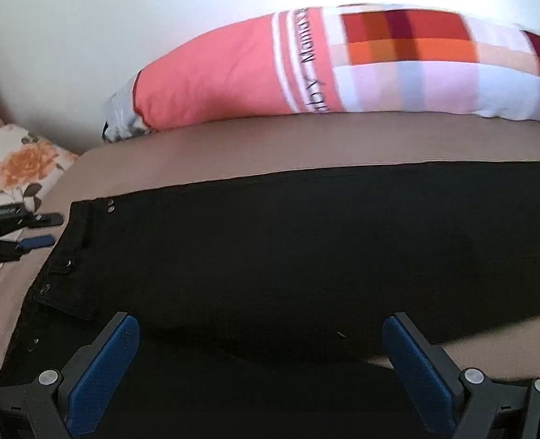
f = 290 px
> Pixel (441,28) is how far from pixel (175,235), in m? Just the number.
0.398
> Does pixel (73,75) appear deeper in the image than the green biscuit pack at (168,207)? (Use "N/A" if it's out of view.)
N/A
> At what distance from the camera does the beige bed cover at (356,142) appear, in m? Just the number. (Use "N/A" if it's out of view.)
0.334
